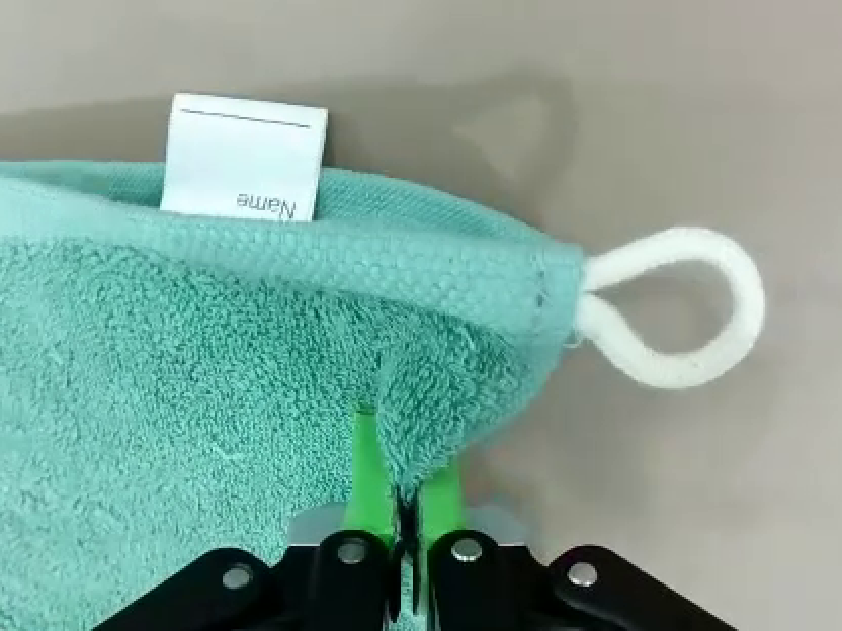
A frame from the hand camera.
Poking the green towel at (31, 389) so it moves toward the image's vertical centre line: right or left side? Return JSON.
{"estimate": "left"}
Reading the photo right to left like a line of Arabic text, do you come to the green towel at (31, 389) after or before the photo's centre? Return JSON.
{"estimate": "after"}
